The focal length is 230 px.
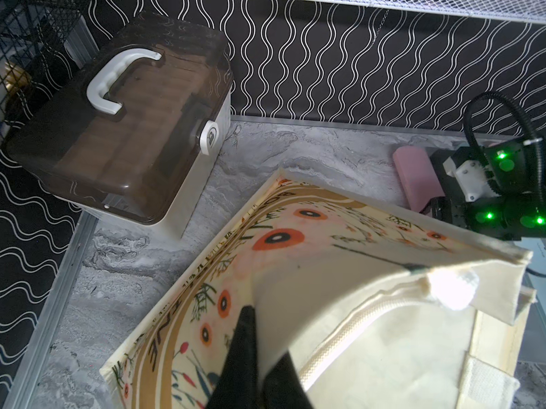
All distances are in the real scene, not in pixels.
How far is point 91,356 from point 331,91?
26.47 inches

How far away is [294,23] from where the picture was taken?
0.428 m

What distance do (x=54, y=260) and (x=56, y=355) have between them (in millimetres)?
161

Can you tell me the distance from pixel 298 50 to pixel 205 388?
533mm

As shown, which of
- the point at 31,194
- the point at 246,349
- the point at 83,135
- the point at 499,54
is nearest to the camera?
the point at 246,349

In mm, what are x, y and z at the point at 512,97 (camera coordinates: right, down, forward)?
(588, -248, 584)

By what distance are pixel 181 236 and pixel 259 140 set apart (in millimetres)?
283

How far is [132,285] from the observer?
399mm

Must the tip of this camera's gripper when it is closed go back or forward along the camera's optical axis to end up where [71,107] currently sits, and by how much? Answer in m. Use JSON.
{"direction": "forward", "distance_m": 0.188}

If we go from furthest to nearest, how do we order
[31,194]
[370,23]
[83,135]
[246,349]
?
[370,23]
[31,194]
[83,135]
[246,349]

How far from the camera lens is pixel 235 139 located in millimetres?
556

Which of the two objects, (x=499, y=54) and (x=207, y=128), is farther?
(x=499, y=54)

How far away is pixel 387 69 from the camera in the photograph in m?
0.514

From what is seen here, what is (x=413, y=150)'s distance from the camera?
1.981ft

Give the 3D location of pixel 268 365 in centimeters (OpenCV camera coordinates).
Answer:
(-0.2, 4.3, 6.7)

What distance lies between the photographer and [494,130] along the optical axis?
670mm

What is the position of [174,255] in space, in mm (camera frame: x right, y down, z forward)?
(-187, 89, 428)

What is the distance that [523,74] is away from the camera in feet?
1.761

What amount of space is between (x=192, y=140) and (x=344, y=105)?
418mm

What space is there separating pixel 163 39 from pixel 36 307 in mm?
489

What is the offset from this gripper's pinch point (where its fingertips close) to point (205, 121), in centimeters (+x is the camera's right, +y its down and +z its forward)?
(-10.9, -17.8, 27.7)

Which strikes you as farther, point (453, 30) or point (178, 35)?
point (453, 30)

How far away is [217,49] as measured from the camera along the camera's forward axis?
37.2cm

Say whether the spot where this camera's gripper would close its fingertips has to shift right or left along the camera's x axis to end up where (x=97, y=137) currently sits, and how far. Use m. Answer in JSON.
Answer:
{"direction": "left", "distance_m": 0.217}

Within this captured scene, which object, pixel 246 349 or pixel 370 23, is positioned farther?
pixel 370 23

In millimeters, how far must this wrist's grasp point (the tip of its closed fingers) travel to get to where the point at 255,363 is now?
28

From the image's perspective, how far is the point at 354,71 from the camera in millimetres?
515
